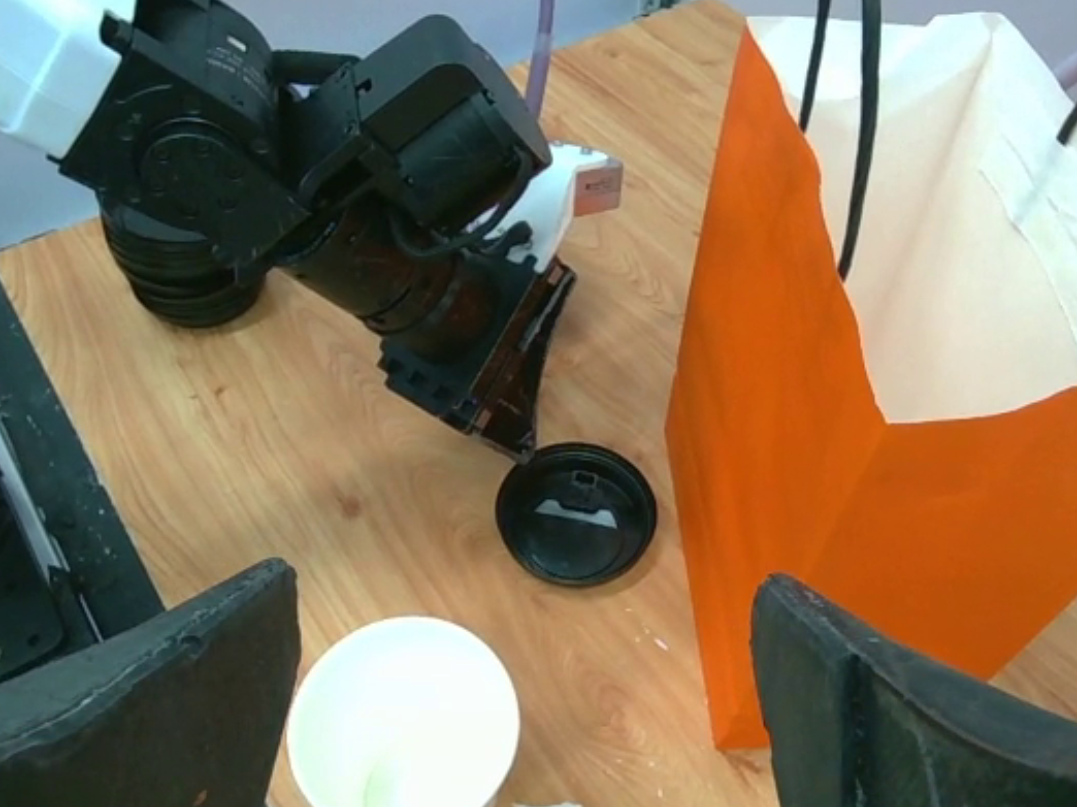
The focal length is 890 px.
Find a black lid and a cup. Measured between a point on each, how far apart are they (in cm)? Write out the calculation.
Black lid: pixel (576, 508), depth ≈ 52.3 cm
Cup: pixel (405, 700), depth ≈ 40.9 cm
Gap across the image ≈ 11.7 cm
Depth gap = 52.3 − 40.9 = 11.4 cm
Distance = √(gap across the image² + depth gap²) = √(11.7² + 11.4²) = 16.3 cm
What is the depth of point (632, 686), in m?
0.468
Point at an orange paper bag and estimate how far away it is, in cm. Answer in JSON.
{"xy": [929, 386], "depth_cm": 43.3}
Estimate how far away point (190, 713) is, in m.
0.106
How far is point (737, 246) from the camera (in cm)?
38.4
